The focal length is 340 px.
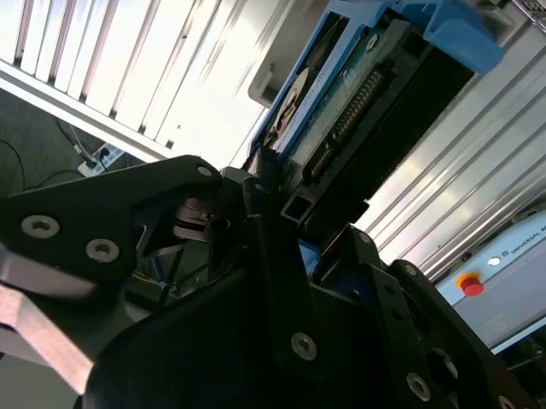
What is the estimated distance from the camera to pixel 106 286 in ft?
0.218

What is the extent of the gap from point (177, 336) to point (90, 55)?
0.439 metres

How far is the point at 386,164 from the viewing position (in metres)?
0.111

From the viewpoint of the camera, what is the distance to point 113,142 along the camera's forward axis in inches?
18.01

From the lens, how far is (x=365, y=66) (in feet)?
0.348

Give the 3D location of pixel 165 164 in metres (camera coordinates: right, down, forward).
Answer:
(-0.033, -0.012, 0.106)

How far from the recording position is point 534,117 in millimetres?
424

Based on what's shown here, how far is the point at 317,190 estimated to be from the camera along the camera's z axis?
0.387 feet

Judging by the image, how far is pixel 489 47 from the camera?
3.49 inches

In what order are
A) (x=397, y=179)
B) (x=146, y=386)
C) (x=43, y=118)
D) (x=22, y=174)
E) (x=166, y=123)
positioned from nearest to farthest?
(x=146, y=386) → (x=166, y=123) → (x=397, y=179) → (x=43, y=118) → (x=22, y=174)

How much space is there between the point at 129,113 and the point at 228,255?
0.394 metres

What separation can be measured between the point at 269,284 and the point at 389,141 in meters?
0.061

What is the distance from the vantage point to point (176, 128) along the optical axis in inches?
17.75

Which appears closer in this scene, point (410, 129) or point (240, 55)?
point (410, 129)

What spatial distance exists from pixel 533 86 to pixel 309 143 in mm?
428

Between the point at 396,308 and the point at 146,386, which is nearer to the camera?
the point at 146,386

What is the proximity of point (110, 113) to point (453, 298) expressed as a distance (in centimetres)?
58.3

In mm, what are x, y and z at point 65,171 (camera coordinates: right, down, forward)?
(-894, -131, 1449)

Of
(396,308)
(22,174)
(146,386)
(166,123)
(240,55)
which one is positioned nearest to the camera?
(146,386)

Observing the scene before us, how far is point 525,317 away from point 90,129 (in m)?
0.751

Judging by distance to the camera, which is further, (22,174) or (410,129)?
(22,174)

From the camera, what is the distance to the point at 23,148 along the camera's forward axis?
1394mm

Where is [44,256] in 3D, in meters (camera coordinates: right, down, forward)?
(-0.043, 0.010, 0.064)
